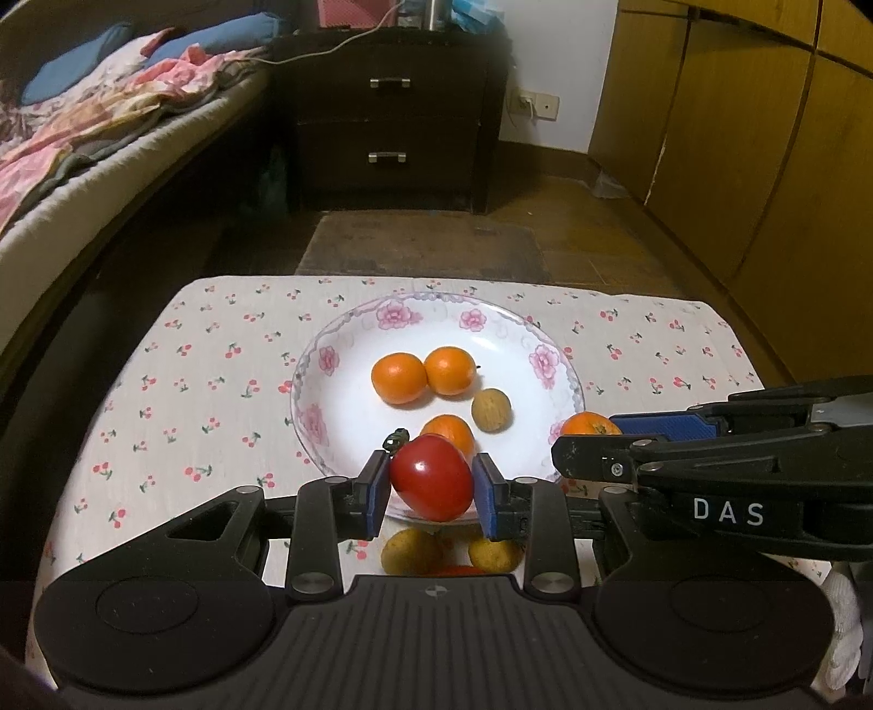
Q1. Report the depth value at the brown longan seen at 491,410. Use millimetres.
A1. 254 mm.

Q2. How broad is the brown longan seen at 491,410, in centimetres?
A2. 2.6 cm.

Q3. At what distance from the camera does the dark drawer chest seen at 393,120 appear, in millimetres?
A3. 848 mm.

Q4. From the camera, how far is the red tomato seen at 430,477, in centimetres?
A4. 14.5 cm.

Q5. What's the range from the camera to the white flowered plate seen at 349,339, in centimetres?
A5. 28.9 cm.

